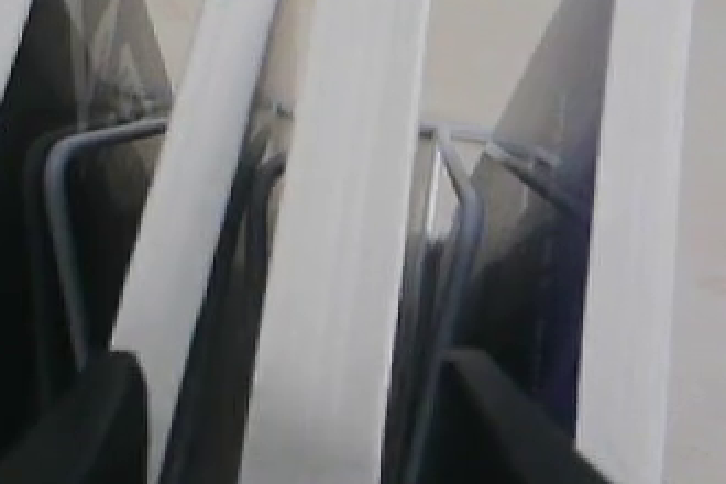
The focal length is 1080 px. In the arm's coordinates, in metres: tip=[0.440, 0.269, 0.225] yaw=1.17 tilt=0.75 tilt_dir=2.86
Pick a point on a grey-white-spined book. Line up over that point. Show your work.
Grey-white-spined book: pixel (339, 100)
Spot straight below the gripper: (305, 444)
Gap right in the image ≈ 0.004 m
Gap up in the image ≈ 0.049 m
Image right, in the arm's axes = (cos(yaw), sin(yaw)) = (cos(1.17), sin(1.17)) = (0.390, 0.921)
Image up, in the arm's axes = (-sin(yaw), cos(yaw)) = (-0.921, 0.390)
Move = gap right × image right + gap up × image up = 0.004 × (0.390, 0.921) + 0.049 × (-0.921, 0.390) = (-0.044, 0.023) m
New position = tip + move = (0.440, 0.269) + (-0.044, 0.023) = (0.396, 0.292) m
Distance to move = √((-0.044)² + 0.023²) = 0.050 m
Lined up already (within 0.02 m)? 0.050 ≥ 0.02, so no
